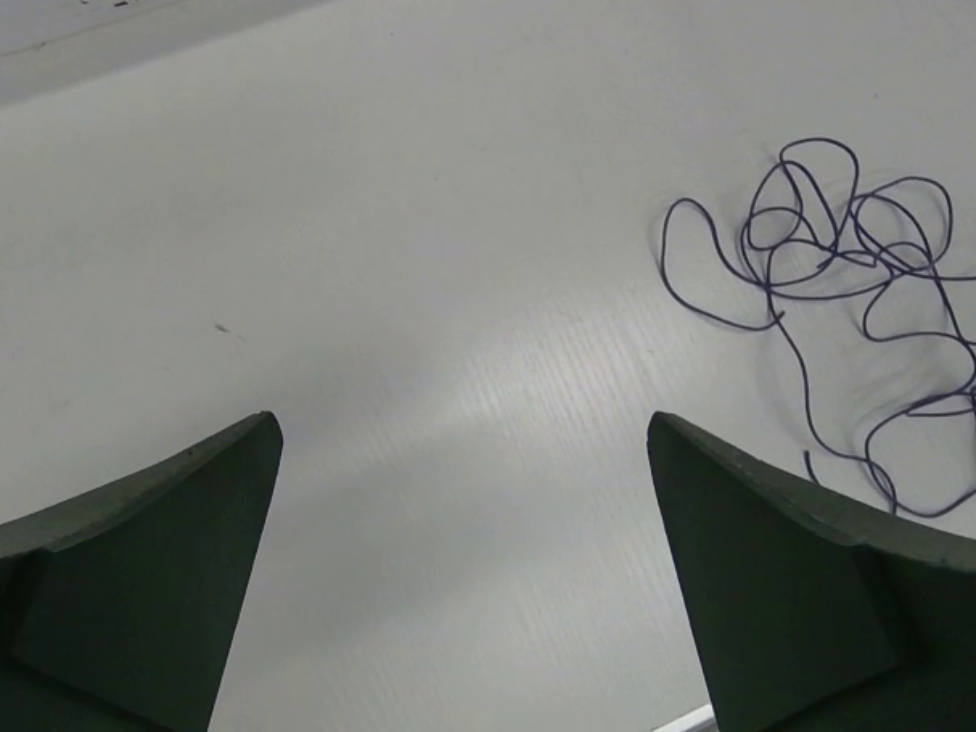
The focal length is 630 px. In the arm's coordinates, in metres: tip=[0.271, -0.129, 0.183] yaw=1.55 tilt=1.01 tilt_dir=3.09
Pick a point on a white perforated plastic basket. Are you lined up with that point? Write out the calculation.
White perforated plastic basket: pixel (8, 4)
Going straight down, the gripper lands at: (451, 431)
Gap right in the picture ≈ -0.194 m
Gap up in the picture ≈ 0.183 m
Picture right, in the arm's axes = (cos(yaw), sin(yaw)) = (cos(1.55), sin(1.55)) = (0.021, 1.000)
Picture up, in the arm's axes = (-sin(yaw), cos(yaw)) = (-1.000, 0.021)
Move = gap right * picture right + gap up * picture up = -0.194 * (0.021, 1.000) + 0.183 * (-1.000, 0.021) = (-0.187, -0.190) m
Target = tip + move = (0.271, -0.129) + (-0.187, -0.190) = (0.084, -0.319) m
Distance to move = sqrt((-0.187)^2 + (-0.190)^2) = 0.267 m
Lined up (within 0.02 m)? 0.267 >= 0.02, so no
